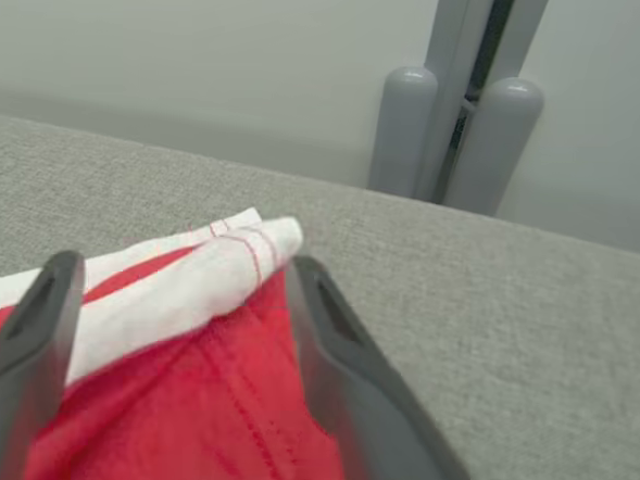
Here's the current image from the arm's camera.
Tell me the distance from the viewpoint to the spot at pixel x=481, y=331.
The distance between the lens and the spot at pixel x=481, y=331 is 16.2 cm.

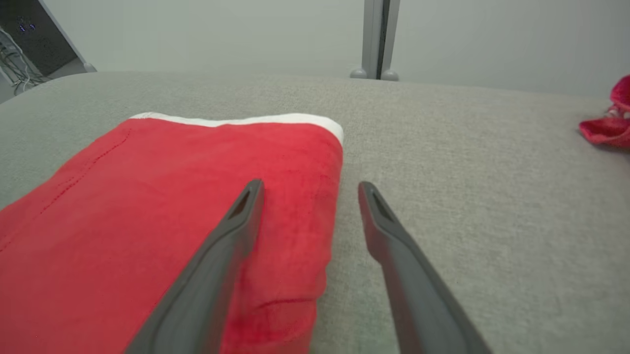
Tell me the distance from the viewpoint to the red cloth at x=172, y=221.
The distance between the lens and the red cloth at x=172, y=221 is 10.5 cm.

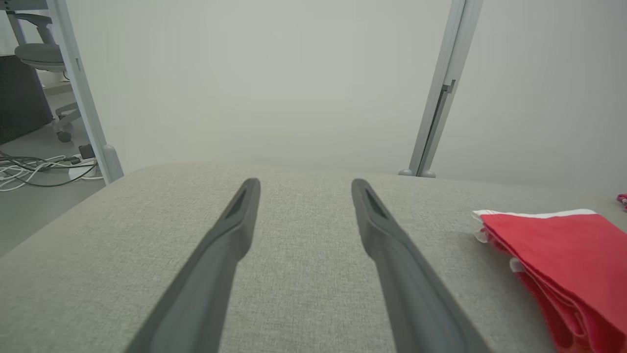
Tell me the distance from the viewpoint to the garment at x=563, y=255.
The distance between the lens and the garment at x=563, y=255 is 19.5 cm.

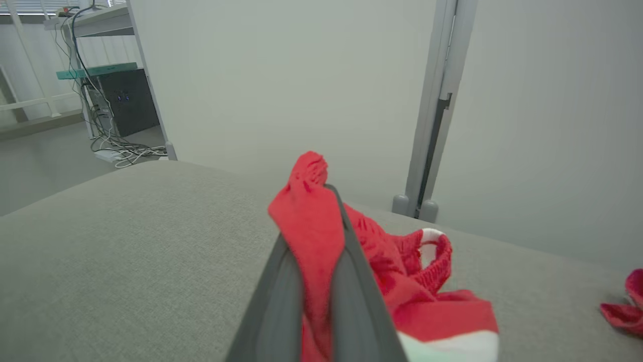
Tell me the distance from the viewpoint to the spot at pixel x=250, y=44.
The distance between the lens and the spot at pixel x=250, y=44 is 68.5 cm.

